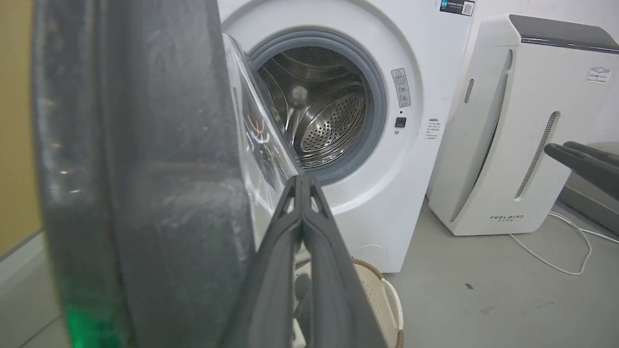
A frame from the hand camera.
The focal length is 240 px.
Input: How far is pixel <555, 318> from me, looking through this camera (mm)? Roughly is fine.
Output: 625 millimeters
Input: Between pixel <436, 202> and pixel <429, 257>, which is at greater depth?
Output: Pixel <436, 202>
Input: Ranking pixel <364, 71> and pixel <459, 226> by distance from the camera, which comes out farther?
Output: Pixel <459, 226>
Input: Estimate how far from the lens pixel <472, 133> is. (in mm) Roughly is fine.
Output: 799 millimeters
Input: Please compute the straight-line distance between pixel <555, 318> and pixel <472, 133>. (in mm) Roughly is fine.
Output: 584 millimeters
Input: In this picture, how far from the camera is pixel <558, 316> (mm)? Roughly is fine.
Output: 630 millimeters
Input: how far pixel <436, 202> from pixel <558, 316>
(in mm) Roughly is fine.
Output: 506 millimeters
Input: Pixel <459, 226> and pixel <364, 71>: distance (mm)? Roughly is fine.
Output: 744 millimeters
